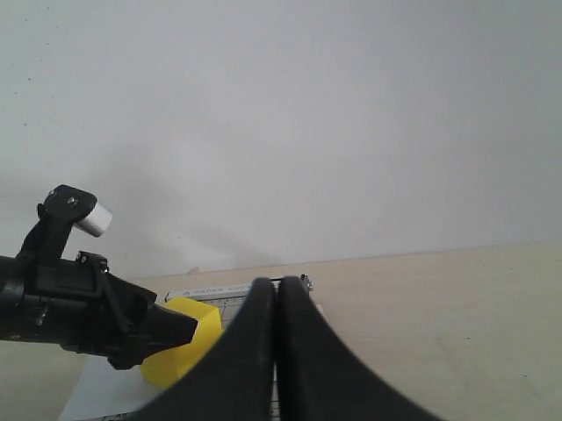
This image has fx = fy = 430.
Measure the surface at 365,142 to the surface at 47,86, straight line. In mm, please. approx. 488mm
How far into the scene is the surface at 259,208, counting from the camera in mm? approx. 693mm
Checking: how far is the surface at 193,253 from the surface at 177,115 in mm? approx. 232mm
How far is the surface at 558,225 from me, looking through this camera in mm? approx. 660mm
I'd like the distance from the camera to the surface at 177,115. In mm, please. approx. 659mm
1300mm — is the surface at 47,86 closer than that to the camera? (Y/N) Y
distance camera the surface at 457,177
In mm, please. approx. 651mm
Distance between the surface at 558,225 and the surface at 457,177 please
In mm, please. approx. 170mm
